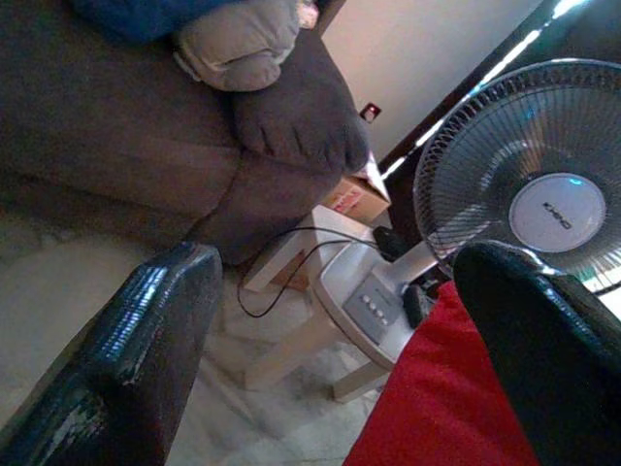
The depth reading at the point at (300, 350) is 0.819 m.
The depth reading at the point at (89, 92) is 0.601 m.
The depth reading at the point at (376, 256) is 0.876 m.
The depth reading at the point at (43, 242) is 0.856 m.
